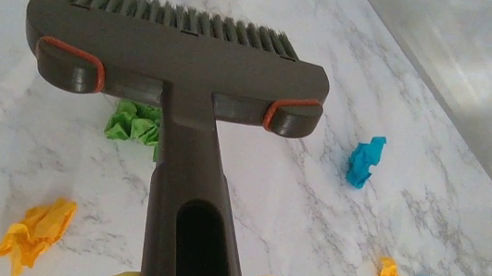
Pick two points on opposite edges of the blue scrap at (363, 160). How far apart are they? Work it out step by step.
Physical size ≈ 5.6 cm
Endpoints: (349, 183), (378, 137)
Size in pixels = √((378 - 349)² + (183 - 137)²) = 54 px
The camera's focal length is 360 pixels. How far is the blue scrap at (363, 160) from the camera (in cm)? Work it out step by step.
Distance from the camera = focal length × physical size / size in pixels = 360 × 5.6 / 54 = 37.3 cm
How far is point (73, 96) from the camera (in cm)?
26.5
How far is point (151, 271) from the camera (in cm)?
7.9
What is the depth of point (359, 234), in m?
0.403
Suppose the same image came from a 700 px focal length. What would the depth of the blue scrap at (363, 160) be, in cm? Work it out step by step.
Distance from the camera = focal length × physical size / size in pixels = 700 × 5.6 / 54 = 72.6 cm
